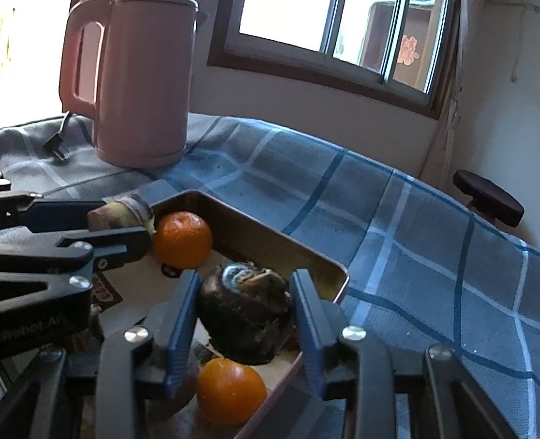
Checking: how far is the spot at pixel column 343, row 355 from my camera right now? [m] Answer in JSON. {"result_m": 0.076}
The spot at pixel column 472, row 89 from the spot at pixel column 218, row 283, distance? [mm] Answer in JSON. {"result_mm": 2714}
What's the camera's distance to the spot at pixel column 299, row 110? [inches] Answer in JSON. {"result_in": 53.1}
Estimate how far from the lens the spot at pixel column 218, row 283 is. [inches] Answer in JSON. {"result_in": 4.3}
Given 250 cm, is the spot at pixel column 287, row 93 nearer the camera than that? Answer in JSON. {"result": true}
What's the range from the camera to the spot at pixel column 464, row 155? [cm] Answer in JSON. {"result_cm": 209.5}
